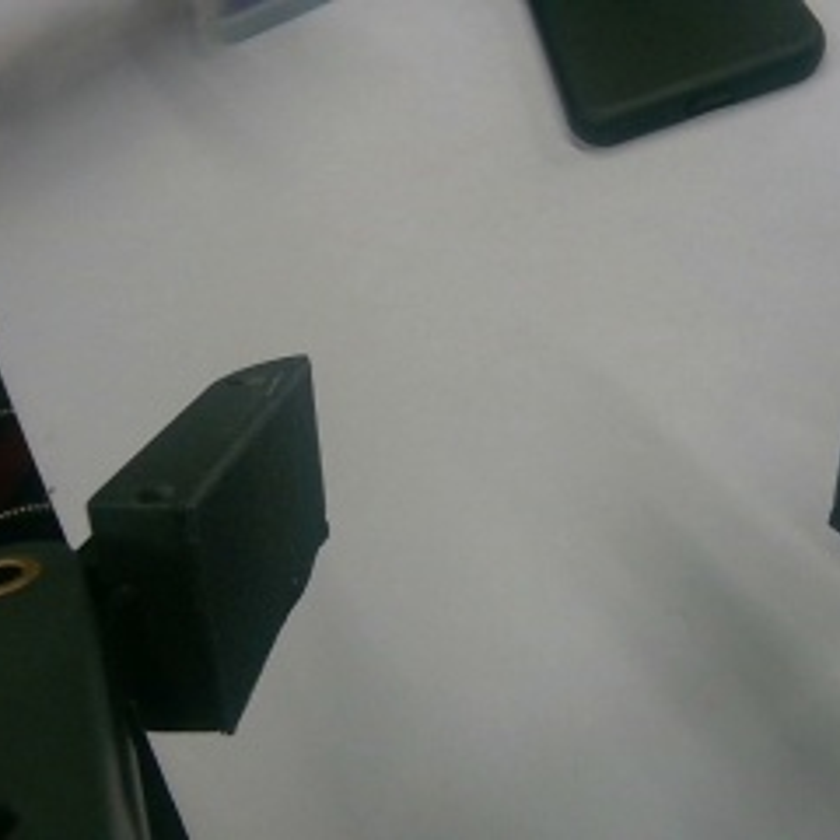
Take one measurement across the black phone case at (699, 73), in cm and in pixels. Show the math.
True size ~ 7.7 cm
Edge pixels: (554, 73), (810, 73)
Apparent size = 810 - 554 = 256 px
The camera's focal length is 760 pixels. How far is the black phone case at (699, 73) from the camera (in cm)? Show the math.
Depth = focal length * true size / apparent size = 760 * 7.7 / 256 = 22.9 cm
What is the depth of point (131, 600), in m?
0.071
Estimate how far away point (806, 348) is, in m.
0.174
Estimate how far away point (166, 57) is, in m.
0.338
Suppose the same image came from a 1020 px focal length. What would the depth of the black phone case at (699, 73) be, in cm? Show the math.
Depth = focal length * true size / apparent size = 1020 * 7.7 / 256 = 30.7 cm
